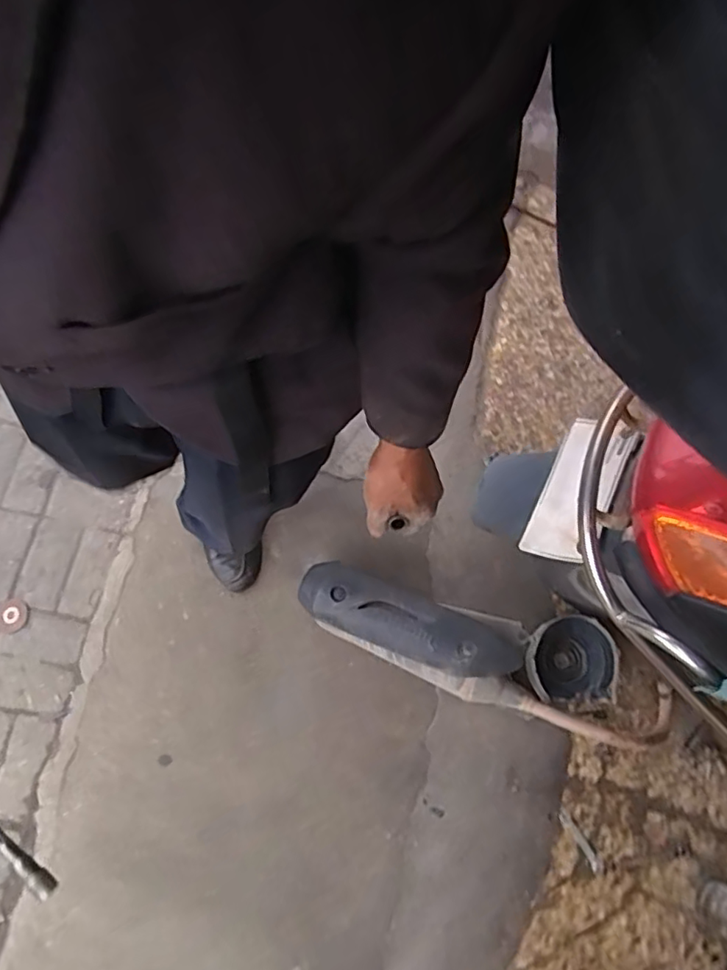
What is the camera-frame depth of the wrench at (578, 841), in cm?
104.7
